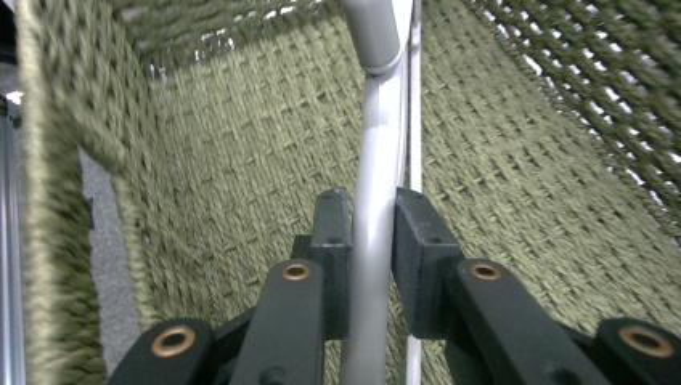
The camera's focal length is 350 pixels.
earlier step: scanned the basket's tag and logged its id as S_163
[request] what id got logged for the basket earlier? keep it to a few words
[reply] id S_163
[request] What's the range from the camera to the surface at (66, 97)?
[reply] 4.4 inches
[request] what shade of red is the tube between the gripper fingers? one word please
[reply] grey
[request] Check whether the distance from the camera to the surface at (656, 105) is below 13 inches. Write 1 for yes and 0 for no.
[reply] 1
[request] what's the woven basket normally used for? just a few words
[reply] storing or carrying things
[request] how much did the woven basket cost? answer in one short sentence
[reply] i can't tell its price from a photo.
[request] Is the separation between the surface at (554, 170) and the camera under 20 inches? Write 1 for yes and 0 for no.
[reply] 1
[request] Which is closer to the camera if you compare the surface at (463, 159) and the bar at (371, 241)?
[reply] the bar at (371, 241)
